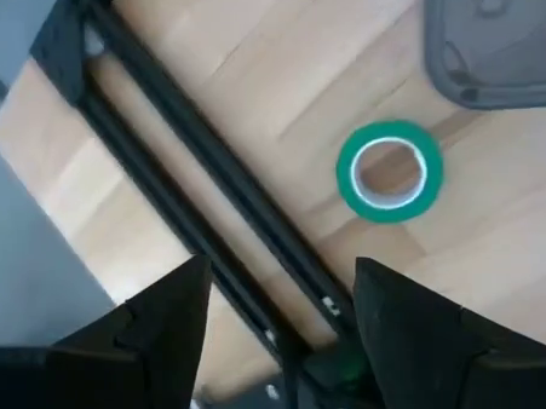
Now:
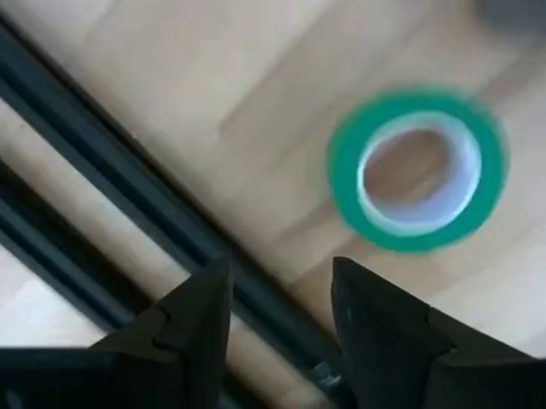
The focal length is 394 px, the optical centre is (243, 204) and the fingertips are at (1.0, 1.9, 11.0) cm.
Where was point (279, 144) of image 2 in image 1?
[311, 149]
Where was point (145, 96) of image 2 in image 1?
[235, 115]
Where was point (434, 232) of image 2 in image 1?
[398, 209]
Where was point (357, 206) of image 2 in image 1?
[352, 189]
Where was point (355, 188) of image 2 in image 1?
[349, 177]
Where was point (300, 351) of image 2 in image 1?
[318, 292]
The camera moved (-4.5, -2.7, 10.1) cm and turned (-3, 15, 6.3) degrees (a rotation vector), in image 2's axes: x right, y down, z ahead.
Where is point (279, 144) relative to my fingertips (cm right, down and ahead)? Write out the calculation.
Same point in image 1: (311, 149)
Lens distortion: small
With the camera's turn undone = (311, 149) rotated by (3, -15, -6.3) degrees = (200, 127)
Shift in x = 200 - 279 = -79 px
Pixels from centre = 200 - 243 = -43 px
Depth = (focal length * move right - pixels from centre * move ahead) / shift = (394 * (-4.5) - (-43) * 10.1) / (-79) = (-1773 - (-434.3)) / (-79) = -1338.7 / (-79) = 16.9 cm
Right of the camera = (x - centre x) * depth / focal length = (279 - 243) * 16.9 / 394 = 1.5 cm
Down from the camera = (y - centre y) * depth / focal length = (144 - 204) * 16.9 / 394 = -2.6 cm
Offset = (right, down, depth) - fingertips = (1.5, -2.6, 16.9) - (1.0, 1.9, 11.0) = (0.5, -4.5, 5.9) cm
Between the fingers? no
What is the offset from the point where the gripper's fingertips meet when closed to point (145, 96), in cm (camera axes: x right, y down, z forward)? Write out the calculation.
Same point in image 1: (235, 115)
Lens distortion: small
With the camera's turn undone = (235, 115) rotated by (3, -15, -6.3) degrees = (116, 96)
Shift in x = 116 - 145 = -29 px
Pixels from centre = 116 - 243 = -127 px
Depth = (focal length * move right - pixels from centre * move ahead) / shift = (394 * (-4.5) - (-127) * 10.1) / (-29) = (-1773 - (-1282.7)) / (-29) = -490.3 / (-29) = 16.9 cm
Right of the camera = (x - centre x) * depth / focal length = (145 - 243) * 16.9 / 394 = -4.2 cm
Down from the camera = (y - centre y) * depth / focal length = (96 - 204) * 16.9 / 394 = -4.6 cm
Offset = (right, down, depth) - fingertips = (-4.2, -4.6, 16.9) - (1.0, 1.9, 11.0) = (-5.2, -6.5, 5.9) cm
Between the fingers? no
